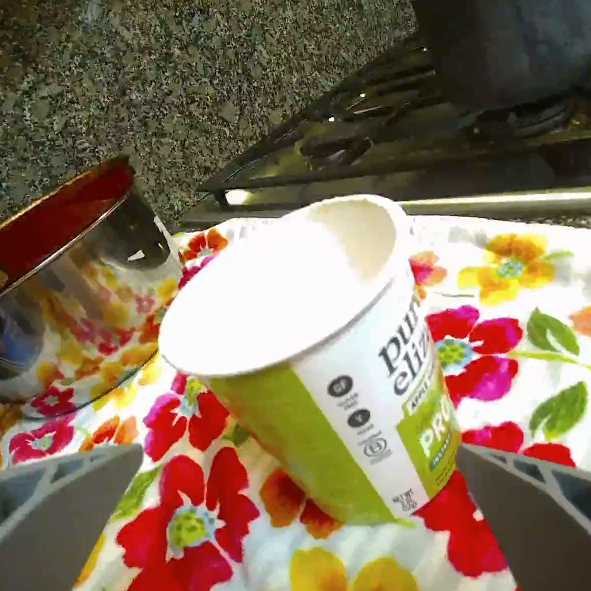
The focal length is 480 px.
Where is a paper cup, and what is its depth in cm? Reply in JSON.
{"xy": [331, 278], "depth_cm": 17.8}
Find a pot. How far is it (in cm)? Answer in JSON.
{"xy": [513, 37], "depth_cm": 30.3}
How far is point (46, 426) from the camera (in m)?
0.34
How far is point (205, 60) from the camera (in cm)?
65.0
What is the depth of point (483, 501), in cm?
9.9
